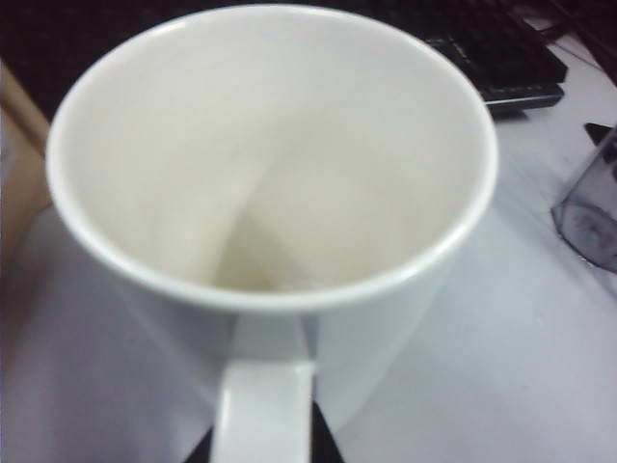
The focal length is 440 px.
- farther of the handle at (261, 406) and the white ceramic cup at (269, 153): white ceramic cup
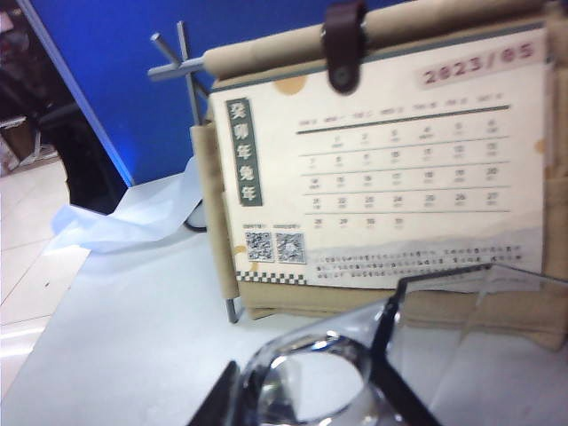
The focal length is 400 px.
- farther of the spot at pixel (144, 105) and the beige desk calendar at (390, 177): spot at pixel (144, 105)
